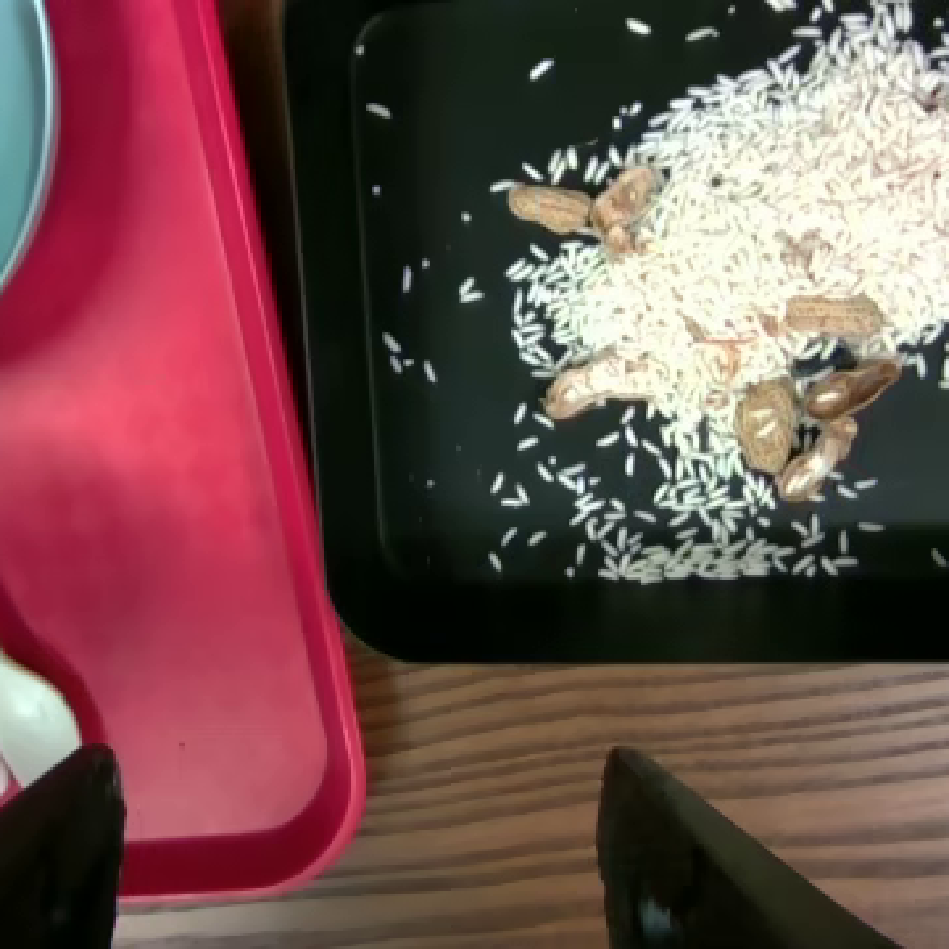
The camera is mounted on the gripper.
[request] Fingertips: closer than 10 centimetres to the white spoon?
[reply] no
